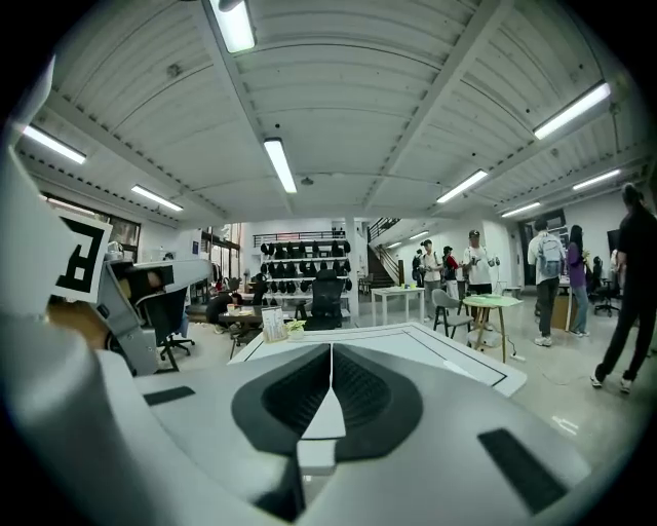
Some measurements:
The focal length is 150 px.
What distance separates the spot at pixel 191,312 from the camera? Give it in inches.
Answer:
Depth: 123.5 inches.
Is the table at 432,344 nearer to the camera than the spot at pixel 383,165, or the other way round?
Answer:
The table at 432,344 is closer to the camera.
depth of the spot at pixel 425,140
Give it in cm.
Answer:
The camera is 161.9 centimeters from the spot at pixel 425,140.
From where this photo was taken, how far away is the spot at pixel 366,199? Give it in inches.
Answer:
The spot at pixel 366,199 sits about 138.2 inches away.
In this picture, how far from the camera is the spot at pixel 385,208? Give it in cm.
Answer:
399.9 centimeters from the camera.
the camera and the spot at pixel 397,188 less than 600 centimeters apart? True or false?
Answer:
true
